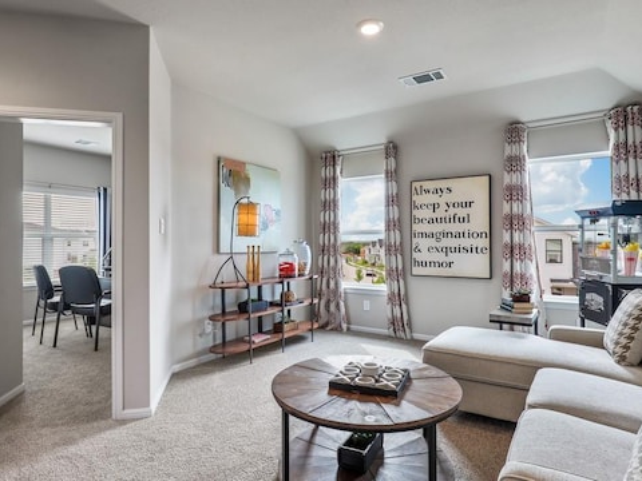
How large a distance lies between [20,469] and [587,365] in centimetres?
311

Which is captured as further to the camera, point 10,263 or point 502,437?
point 10,263

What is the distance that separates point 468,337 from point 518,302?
28.9 inches

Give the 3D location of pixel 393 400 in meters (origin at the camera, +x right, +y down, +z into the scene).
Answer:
(0.32, 0.71, 1.77)

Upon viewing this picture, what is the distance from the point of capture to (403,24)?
8.76 ft

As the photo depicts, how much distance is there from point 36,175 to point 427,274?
18.6 ft

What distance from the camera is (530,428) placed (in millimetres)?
1560

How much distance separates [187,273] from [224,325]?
62cm

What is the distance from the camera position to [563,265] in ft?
13.3

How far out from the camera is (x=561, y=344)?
8.66 ft

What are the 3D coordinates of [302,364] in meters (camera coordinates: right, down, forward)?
(-0.10, 0.71, 2.27)

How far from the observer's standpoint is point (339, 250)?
519cm

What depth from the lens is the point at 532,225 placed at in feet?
13.3

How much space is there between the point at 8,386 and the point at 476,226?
4.42m

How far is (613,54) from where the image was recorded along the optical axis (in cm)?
293

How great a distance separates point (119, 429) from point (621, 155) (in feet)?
14.6

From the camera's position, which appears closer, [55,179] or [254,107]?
[254,107]

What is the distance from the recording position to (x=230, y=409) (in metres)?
2.78

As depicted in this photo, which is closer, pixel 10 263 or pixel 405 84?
pixel 10 263

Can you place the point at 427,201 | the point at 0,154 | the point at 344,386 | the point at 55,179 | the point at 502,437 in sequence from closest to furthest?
the point at 344,386 < the point at 502,437 < the point at 0,154 < the point at 427,201 < the point at 55,179

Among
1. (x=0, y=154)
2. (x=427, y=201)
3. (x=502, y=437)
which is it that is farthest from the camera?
(x=427, y=201)

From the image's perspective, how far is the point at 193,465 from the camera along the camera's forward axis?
2087mm

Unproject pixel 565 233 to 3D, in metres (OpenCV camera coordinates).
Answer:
(2.47, -0.07, 4.07)
